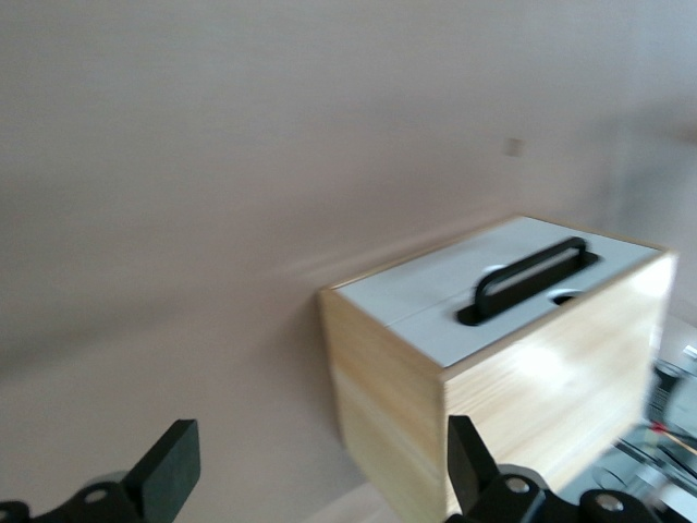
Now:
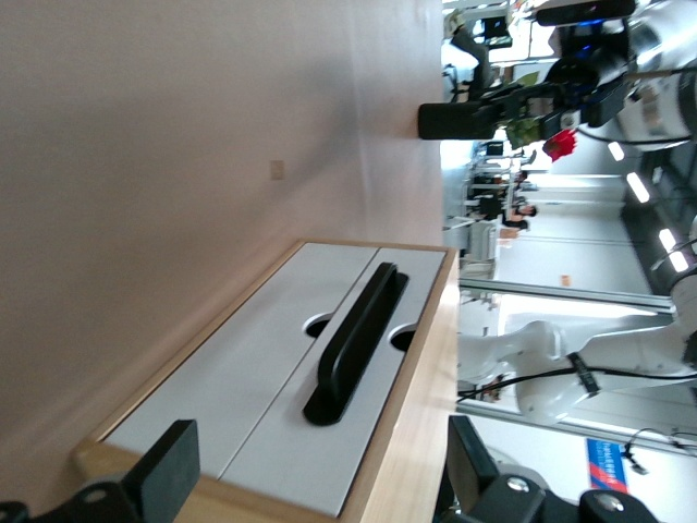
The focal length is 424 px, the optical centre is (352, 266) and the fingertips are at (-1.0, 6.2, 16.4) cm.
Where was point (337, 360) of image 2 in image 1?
[491, 289]
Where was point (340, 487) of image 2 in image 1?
[456, 356]
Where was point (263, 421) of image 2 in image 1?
[427, 309]
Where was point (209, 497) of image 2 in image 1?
[376, 332]
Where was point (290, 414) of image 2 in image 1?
[446, 312]
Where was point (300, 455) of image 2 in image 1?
[440, 333]
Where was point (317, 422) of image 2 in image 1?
[462, 321]
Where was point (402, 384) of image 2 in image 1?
[539, 321]
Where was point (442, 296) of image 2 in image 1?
[631, 281]
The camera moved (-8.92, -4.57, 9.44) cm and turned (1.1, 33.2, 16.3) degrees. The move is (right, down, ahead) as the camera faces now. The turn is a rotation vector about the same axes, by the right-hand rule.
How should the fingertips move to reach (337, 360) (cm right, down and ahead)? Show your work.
In image 1: (491, 289)
Lens distortion: small
With the camera's turn undone = (491, 289) rotated by (-1.1, -33.2, -16.3) degrees = (243, 293)
Parallax in x = 243 − 337 = -94 px
Pixels from centre = 243 − 352 = -109 px
Depth = (focal length × move right − pixels from centre × move ahead) / parallax = (424 × (-8.92) − (-109) × 9.44) / (-94) = (-3782.08 − (-1028.96)) / (-94) = -2753.12 / (-94) = 29.3 cm
Right of the camera = (x − centre x) × depth / focal length = (337 − 352) × 29.3 / 424 = -1.0 cm
Down from the camera = (y − centre y) × depth / focal length = (360 − 266) × 29.3 / 424 = 6.5 cm
Offset = (right, down, depth) − fingertips = (-1.0, 6.5, 29.3) − (-1.0, 6.2, 16.4) = (0.0, 0.3, 12.9) cm
Would the fingertips close on that exact spot? no
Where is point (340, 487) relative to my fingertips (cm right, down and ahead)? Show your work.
In image 1: (456, 356)
Lens distortion: small
With the camera's turn undone = (456, 356) rotated by (-1.1, -33.2, -16.3) degrees = (230, 368)
Parallax in y = 368 − 487 = -119 px
Pixels from centre = 368 − 266 = 102 px
Depth = (focal length × move down − pixels from centre × move ahead) / parallax = (424 × (-4.57) − 102 × 9.44) / (-119) = (-1937.68 − 962.88) / (-119) = -2900.56 / (-119) = 24.4 cm
Right of the camera ≈ -0.7 cm
Down from the camera ≈ 12.9 cm
Offset = (right, down, depth) − fingertips = (-0.7, 12.9, 24.4) − (-1.0, 6.2, 16.4) = (0.3, 6.7, 8.0) cm
Would the fingertips close on that exact spot? no
